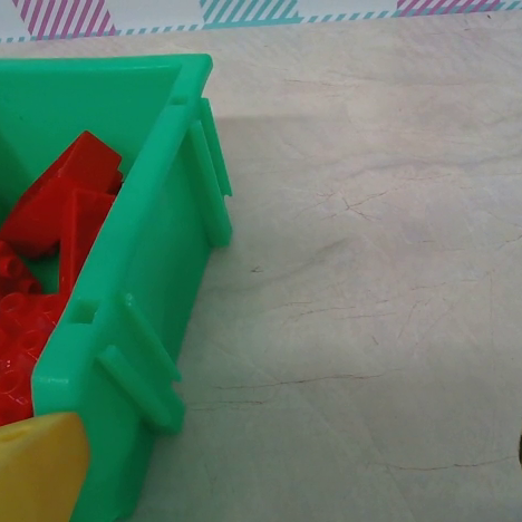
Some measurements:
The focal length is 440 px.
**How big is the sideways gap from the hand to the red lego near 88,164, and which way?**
89 millimetres left

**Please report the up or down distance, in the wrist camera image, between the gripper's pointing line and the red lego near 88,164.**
31 millimetres up

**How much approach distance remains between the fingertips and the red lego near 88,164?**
Roughly 117 millimetres

